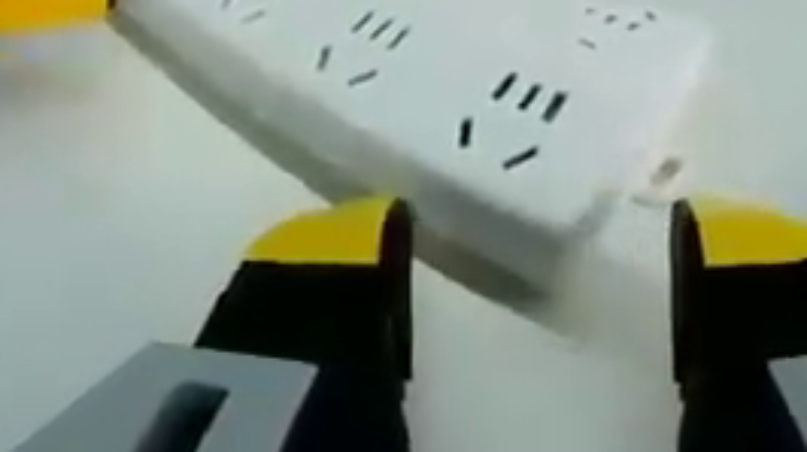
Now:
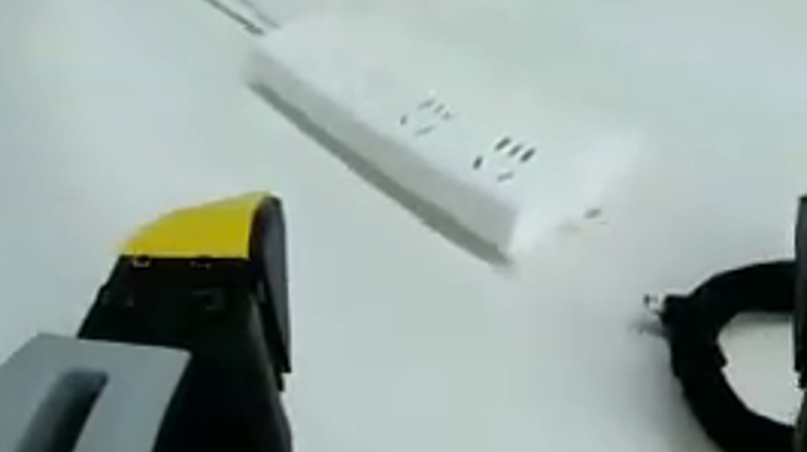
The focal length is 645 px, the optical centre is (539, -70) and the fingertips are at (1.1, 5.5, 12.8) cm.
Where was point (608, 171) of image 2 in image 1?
[678, 97]
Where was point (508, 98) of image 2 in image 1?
out of view
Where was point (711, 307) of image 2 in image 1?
out of view
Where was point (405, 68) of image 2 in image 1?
out of view
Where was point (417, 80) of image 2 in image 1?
out of view
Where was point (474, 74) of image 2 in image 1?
out of view
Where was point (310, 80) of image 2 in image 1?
[184, 4]
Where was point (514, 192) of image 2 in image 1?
[538, 178]
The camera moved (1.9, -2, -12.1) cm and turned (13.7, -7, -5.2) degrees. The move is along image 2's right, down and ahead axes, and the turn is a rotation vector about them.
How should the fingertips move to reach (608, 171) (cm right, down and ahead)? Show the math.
In image 1: (678, 97)
Lens distortion: small
With the camera's turn undone = (678, 97) rotated by (-13.7, 7, 5.2) degrees = (757, 304)
Shift in x = 757 - 608 = 149 px
Pixels from centre = 757 - 539 = 218 px
Depth = (focal length × move right - pixels from centre × move ahead) / shift = (645 × 1.9 - 218 × (-12.1)) / 149 = (1225.5 - (-2637.8)) / 149 = 3863.3 / 149 = 25.9 cm
Right of the camera ≈ 2.9 cm
Down from the camera ≈ 10.3 cm
From the fingertips = (right, down, depth) - fingertips = (2.9, 10.3, 25.9) - (1.1, 5.5, 12.8) = (1.8, 4.8, 13.1) cm
Is that point where the fingertips would close? no
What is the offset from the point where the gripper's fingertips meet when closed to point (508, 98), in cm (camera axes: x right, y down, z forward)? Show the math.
In image 1: out of view, so can't triangulate
Estimated depth ≈ 28.9 cm
Right of the camera ≈ -1.4 cm
Down from the camera ≈ 7.8 cm
From the fingertips = (right, down, depth) - fingertips = (-1.4, 7.8, 28.9) - (1.1, 5.5, 12.8) = (-2.5, 2.3, 16.1) cm
Is that point where the fingertips would close? no
